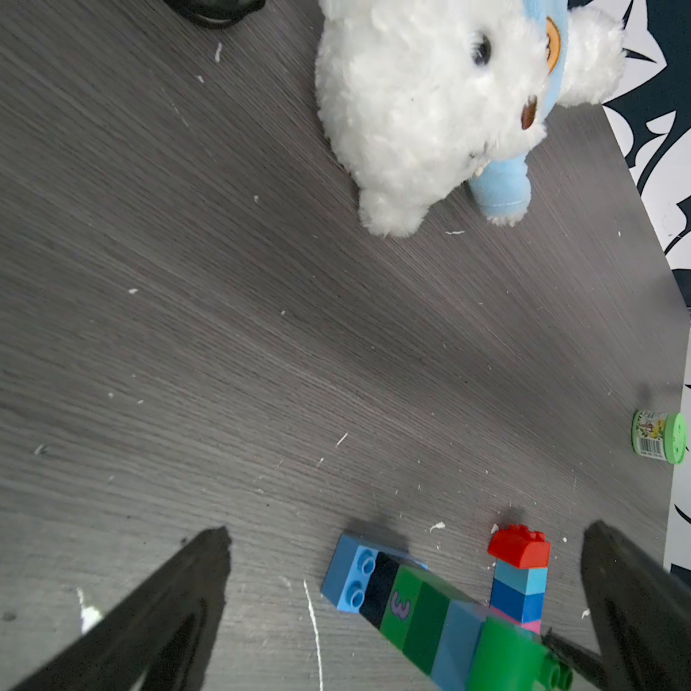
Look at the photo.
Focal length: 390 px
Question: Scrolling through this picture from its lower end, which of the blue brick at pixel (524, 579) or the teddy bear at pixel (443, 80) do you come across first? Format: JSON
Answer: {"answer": "the blue brick"}

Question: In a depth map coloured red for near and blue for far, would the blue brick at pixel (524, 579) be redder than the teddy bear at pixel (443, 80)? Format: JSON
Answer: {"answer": "no"}

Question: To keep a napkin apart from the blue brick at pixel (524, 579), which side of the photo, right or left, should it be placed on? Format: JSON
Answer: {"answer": "left"}

